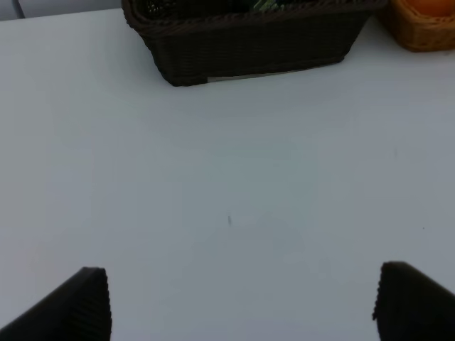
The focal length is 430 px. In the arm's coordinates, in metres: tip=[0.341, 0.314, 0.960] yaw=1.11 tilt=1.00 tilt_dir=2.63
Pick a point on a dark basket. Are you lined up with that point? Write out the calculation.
Dark basket: at (249, 49)
Going straight down, the gripper lands: below the picture
Error right in the picture ~ 0.037 m
Error up in the picture ~ 0.350 m
Picture right, in the arm's axes = (cos(yaw), sin(yaw)) = (cos(1.11), sin(1.11)) = (0.445, 0.896)
Picture up, in the arm's axes = (-sin(yaw), cos(yaw)) = (-0.896, 0.445)
Move = error right * picture right + error up * picture up = 0.037 * (0.445, 0.896) + 0.350 * (-0.896, 0.445) = (-0.297, 0.189) m
Target = tip + move = (0.341, 0.314) + (-0.297, 0.189) = (0.044, 0.503) m
Length of the move = sqrt((-0.297)**2 + 0.189**2) = 0.352 m
Lined up (within 0.02 m)? 0.352 >= 0.02, so no
